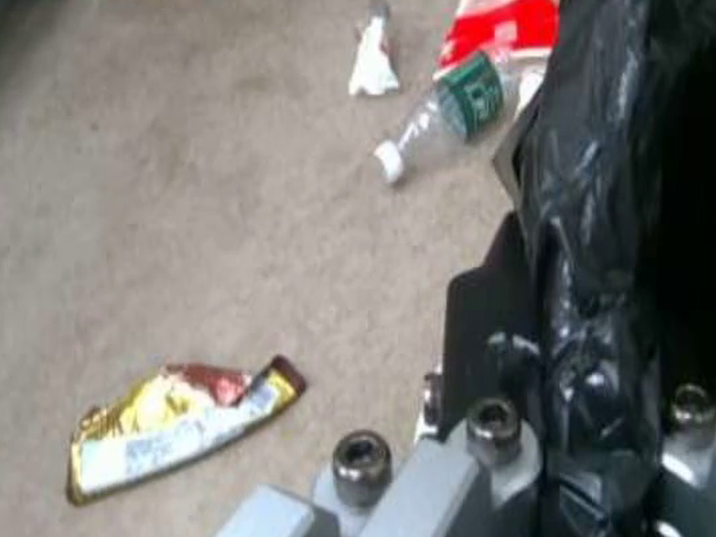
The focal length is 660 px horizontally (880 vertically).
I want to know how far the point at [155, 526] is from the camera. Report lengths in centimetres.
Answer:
Roughly 58 centimetres.
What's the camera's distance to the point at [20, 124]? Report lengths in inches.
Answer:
39 inches, roughly.
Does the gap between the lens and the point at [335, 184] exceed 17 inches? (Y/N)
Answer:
Y
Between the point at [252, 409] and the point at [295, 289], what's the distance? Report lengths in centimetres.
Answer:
They're about 12 centimetres apart.
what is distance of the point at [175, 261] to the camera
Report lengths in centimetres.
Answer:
75 centimetres.
